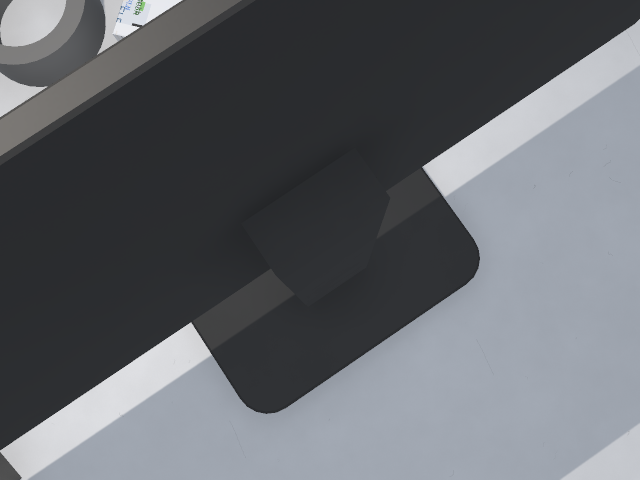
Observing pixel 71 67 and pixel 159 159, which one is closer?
pixel 159 159

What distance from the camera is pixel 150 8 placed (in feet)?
1.74

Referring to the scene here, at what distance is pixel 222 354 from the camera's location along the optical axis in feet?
1.76

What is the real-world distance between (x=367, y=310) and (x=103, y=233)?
362 mm

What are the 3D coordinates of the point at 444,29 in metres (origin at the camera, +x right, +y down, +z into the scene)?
(0.039, -0.066, 0.219)

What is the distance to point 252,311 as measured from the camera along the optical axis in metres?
0.54

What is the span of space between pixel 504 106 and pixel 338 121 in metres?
0.23

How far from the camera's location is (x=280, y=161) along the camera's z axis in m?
0.24

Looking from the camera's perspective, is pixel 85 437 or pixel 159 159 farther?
pixel 85 437

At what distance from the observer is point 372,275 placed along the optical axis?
543mm

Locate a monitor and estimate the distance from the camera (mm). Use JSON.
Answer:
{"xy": [265, 157], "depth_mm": 224}

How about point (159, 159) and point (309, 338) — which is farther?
point (309, 338)

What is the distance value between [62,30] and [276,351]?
29.9 centimetres

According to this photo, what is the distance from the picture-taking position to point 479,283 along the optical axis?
21.64 inches

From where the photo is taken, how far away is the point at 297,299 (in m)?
0.54

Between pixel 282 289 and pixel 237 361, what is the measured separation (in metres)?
0.07

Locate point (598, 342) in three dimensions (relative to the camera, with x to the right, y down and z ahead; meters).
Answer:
(0.216, 0.080, 0.540)

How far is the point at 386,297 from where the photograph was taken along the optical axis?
21.27 inches
